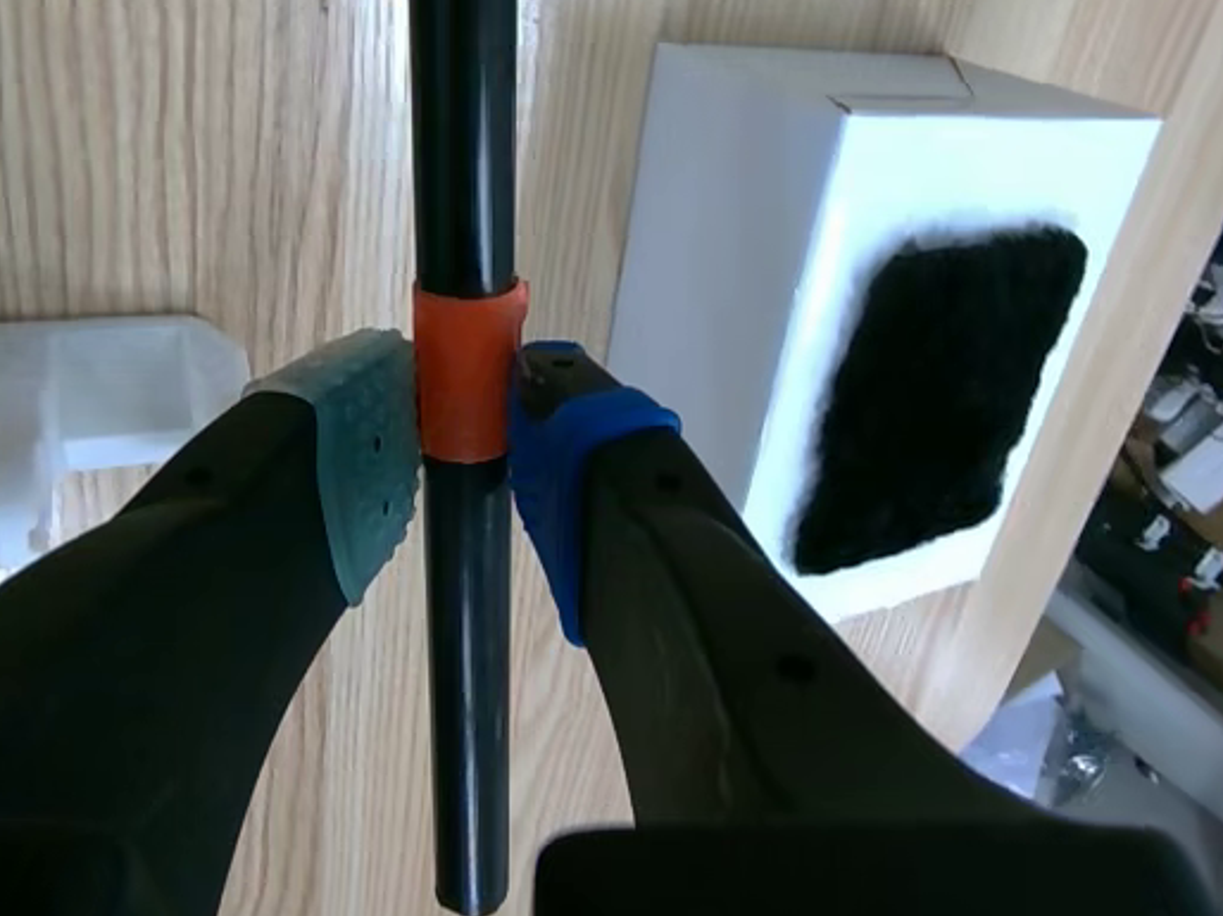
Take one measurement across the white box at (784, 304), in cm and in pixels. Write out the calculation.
Real size ≈ 12.7 cm
Edges: (624, 255), (1054, 388)
Size in the image = √((1054 − 624)² + (388 − 255)²) = 450 px
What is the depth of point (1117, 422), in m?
0.445
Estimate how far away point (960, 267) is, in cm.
22.1
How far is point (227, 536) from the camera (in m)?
0.079
